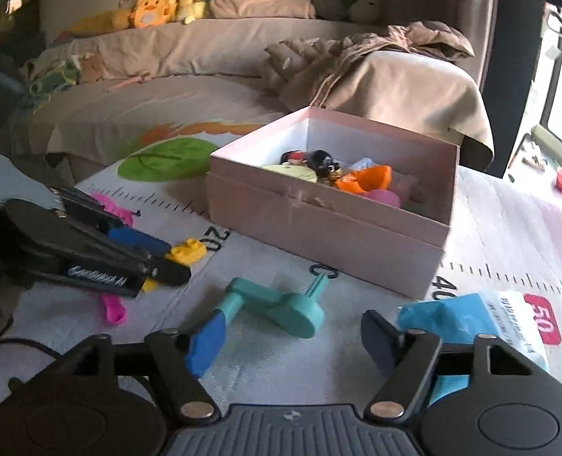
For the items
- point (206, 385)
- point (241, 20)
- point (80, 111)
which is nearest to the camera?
point (206, 385)

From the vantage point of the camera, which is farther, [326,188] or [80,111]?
[80,111]

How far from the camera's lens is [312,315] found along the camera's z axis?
0.603ft

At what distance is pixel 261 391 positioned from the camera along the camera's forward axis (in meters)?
0.168

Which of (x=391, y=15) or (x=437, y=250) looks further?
(x=391, y=15)

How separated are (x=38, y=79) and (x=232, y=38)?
3.283 feet

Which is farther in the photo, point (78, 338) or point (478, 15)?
point (478, 15)

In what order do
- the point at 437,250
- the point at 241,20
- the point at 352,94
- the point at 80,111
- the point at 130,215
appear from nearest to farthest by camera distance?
the point at 437,250, the point at 130,215, the point at 352,94, the point at 80,111, the point at 241,20

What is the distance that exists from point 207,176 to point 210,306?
4.39 inches

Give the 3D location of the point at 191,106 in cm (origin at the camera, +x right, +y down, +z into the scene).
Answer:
(-26.2, -35.8, 87.4)

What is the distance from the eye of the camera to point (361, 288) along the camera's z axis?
23.7cm

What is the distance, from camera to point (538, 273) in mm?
250

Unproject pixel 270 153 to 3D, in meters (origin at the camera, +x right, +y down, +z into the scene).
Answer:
(-0.011, -0.083, 0.352)

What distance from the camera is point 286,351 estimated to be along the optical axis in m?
0.192

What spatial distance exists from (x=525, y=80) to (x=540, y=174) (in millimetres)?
1590

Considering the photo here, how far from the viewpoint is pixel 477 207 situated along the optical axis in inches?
13.48

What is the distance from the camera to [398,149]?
14.24 inches

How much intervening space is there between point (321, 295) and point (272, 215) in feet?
0.241

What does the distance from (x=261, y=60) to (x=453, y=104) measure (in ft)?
2.893

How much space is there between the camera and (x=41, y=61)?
4.823 feet

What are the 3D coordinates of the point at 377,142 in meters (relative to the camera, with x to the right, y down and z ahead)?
(0.117, -0.106, 0.372)

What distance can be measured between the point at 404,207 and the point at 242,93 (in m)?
0.807

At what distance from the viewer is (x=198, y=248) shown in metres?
0.251
